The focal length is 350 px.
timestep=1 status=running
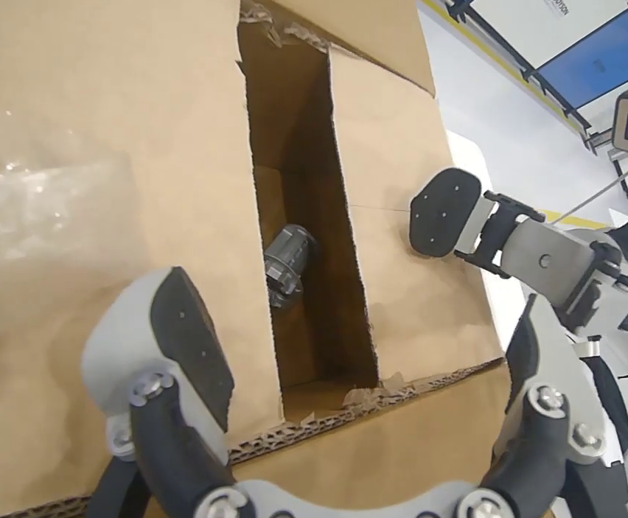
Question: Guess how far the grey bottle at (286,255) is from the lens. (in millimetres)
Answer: 296 millimetres, roughly.

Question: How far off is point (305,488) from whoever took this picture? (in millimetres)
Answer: Roughly 137 millimetres from the viewpoint.

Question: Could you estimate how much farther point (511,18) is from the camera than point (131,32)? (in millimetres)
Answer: Roughly 2703 millimetres farther from the camera.

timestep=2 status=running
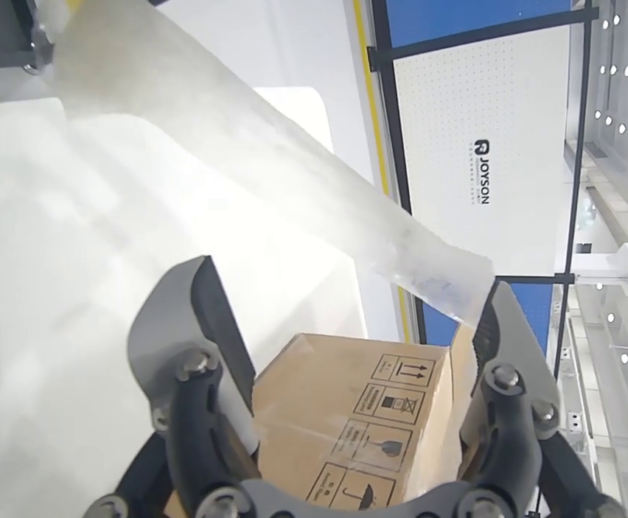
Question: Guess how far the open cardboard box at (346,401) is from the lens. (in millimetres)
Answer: Somewhere near 264 millimetres.

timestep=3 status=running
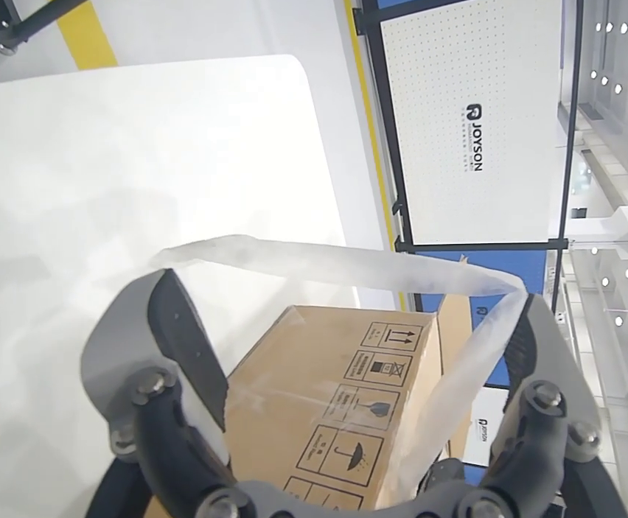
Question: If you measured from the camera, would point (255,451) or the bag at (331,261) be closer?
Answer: That's the bag at (331,261).

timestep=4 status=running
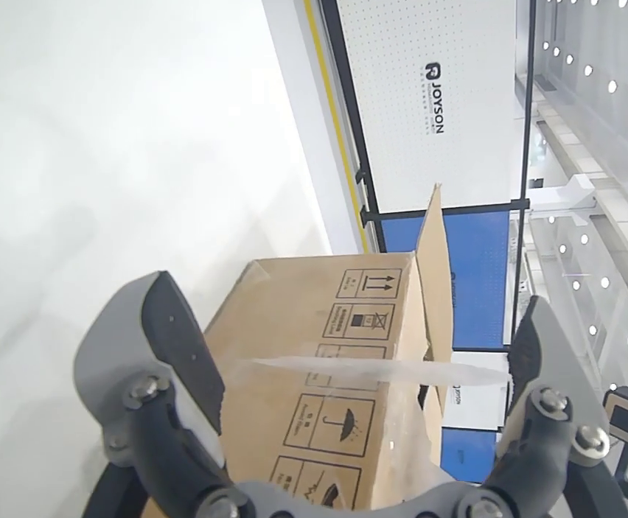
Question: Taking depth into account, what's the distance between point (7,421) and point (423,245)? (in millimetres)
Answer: Best guess: 299 millimetres.

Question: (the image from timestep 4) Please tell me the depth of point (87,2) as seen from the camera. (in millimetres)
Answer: Depth: 220 millimetres.

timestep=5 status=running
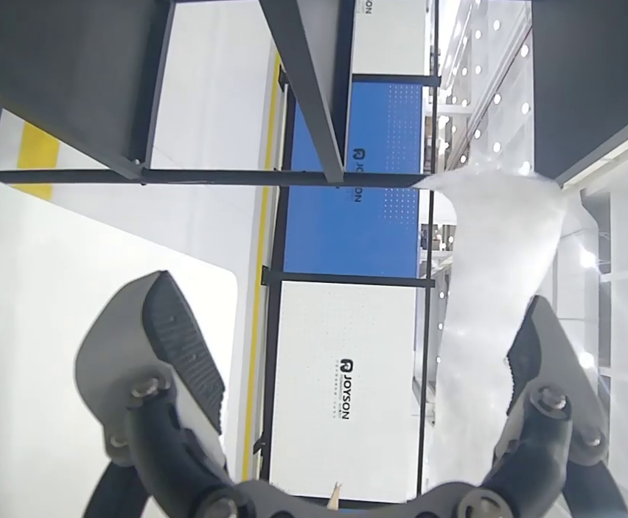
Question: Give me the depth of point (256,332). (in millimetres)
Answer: 2387 millimetres.

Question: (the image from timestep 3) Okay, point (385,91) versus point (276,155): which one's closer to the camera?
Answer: Point (276,155) is closer to the camera.

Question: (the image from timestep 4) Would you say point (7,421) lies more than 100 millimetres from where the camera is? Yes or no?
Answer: yes

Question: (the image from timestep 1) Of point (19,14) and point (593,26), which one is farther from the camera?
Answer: Point (593,26) is the farther one.

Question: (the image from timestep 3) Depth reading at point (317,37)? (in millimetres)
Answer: Depth: 1664 millimetres.

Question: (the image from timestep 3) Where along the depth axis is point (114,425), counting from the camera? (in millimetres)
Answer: Around 83 millimetres.

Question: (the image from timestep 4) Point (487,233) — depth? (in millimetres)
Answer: I'd estimate 2470 millimetres.

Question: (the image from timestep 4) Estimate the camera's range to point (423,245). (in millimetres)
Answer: I'd estimate 315 millimetres.

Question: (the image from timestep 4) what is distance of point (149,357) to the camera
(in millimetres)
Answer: Its depth is about 86 millimetres.

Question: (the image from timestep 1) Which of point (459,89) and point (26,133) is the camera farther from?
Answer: I think point (459,89).

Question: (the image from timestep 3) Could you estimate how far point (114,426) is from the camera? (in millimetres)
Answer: Close to 83 millimetres.

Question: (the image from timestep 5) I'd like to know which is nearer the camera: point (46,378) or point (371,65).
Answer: Point (46,378) is nearer.

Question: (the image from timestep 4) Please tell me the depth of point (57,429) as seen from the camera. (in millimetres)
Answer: 190 millimetres.

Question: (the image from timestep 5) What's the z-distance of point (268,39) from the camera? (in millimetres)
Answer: About 2340 millimetres.

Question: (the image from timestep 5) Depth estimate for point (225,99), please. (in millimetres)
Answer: About 1791 millimetres.

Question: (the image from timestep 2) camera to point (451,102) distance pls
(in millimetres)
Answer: Approximately 2034 millimetres.

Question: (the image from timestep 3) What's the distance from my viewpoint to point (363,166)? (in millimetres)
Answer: Maybe 2153 millimetres.

